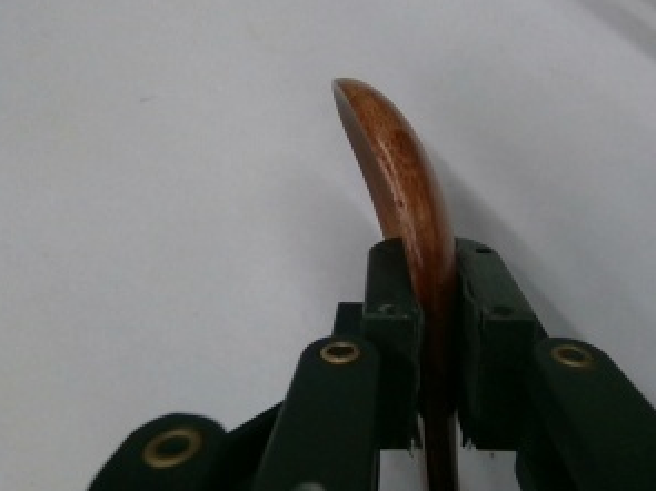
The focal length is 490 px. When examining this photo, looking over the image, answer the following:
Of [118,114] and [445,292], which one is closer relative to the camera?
[445,292]

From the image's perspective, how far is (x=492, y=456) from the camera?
0.279ft

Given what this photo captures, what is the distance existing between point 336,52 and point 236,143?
0.142 feet

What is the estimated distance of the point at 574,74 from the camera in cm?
13.4

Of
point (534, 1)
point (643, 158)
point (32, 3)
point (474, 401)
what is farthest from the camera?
point (32, 3)

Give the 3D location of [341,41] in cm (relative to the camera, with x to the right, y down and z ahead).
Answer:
(0.5, -6.6, 15.4)

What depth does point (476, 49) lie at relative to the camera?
14.3cm

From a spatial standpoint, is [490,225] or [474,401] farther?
[490,225]

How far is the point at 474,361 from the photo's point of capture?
7.3 cm

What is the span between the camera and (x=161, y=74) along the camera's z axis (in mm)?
163

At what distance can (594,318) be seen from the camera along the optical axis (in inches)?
4.33

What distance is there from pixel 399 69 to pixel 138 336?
106mm

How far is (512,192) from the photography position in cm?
12.5

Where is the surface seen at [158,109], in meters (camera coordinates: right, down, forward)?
(-0.053, -0.043, 0.158)

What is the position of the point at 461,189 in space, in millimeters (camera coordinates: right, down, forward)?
(36, -15, 128)

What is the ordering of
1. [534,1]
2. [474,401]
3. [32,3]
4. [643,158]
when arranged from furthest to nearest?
[32,3]
[534,1]
[643,158]
[474,401]

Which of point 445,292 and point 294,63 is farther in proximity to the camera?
point 294,63

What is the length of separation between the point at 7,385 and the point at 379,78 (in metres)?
0.131

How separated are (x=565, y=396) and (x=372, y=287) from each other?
34mm

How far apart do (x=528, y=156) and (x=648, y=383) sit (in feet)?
0.210

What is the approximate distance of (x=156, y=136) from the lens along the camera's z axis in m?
0.154

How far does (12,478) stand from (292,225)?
90mm

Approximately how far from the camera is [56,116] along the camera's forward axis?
16.5cm
